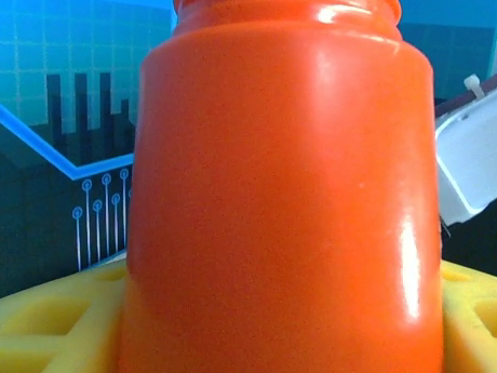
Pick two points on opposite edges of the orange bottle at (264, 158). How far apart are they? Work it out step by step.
True span ≈ 4.5 cm
Edge pixels: (135, 158), (434, 158)
Span in the image = 434 - 135 = 299 px
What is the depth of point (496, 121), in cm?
23.9
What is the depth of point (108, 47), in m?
0.638
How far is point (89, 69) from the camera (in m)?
0.613
